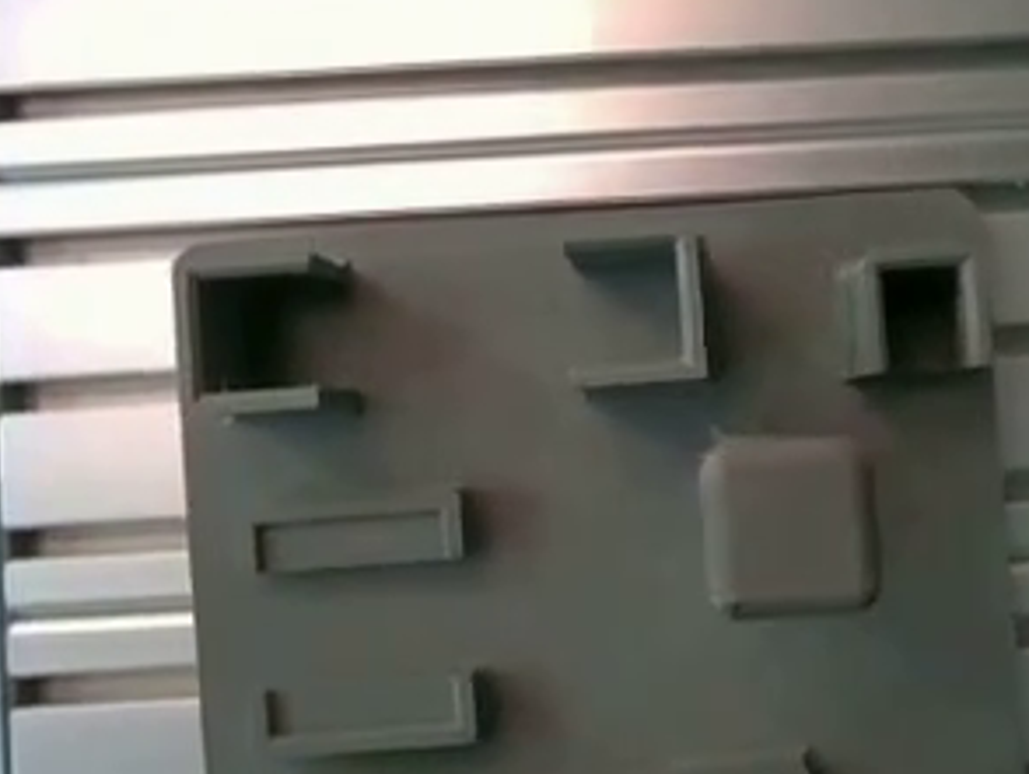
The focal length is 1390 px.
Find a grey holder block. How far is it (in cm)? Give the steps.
Location: (918, 320)
Opposite edges: (841, 320), (984, 309)
Size in pixels = sqrt((984 - 841)**2 + (320 - 309)**2) = 143 px
Actual size ~ 3.5 cm
Depth = focal length * actual size / size in pixels = 1390 * 3.5 / 143 = 34.0 cm
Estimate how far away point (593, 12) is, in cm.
38.1
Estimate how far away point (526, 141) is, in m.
0.380
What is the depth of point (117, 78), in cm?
37.9
